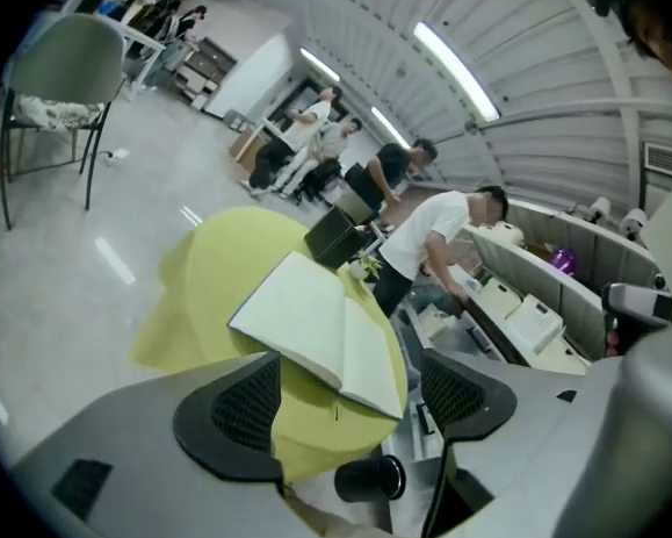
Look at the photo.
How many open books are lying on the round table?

One open book

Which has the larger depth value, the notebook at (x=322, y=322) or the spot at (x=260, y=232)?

spot at (x=260, y=232)

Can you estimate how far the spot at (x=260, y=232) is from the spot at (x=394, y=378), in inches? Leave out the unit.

14.8

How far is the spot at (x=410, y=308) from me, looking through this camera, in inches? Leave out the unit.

49.2

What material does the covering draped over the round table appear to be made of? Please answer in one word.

Fabric

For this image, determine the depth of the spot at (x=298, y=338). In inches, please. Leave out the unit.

7.1

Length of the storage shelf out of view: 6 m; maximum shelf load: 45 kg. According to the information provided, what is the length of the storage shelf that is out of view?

The length of the storage shelf is 6 m.

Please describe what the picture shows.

The picture shows a wide-angle view of an indoor workspace in which an open blank book rests on a round table with a yellow-green covering, with several people, partitions and a chair in the surroundings.

